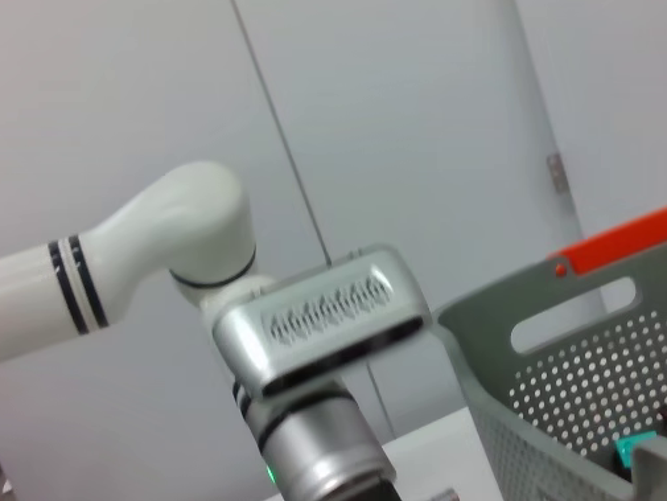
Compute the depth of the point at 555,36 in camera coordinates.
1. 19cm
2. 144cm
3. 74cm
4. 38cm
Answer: 3. 74cm
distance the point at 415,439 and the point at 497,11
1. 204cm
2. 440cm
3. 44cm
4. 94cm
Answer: 3. 44cm
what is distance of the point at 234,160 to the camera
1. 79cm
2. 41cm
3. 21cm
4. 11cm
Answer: 1. 79cm
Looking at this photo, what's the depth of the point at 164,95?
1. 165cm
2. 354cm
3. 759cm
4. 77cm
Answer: 4. 77cm
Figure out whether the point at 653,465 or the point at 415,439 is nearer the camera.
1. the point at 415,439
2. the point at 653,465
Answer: 2. the point at 653,465
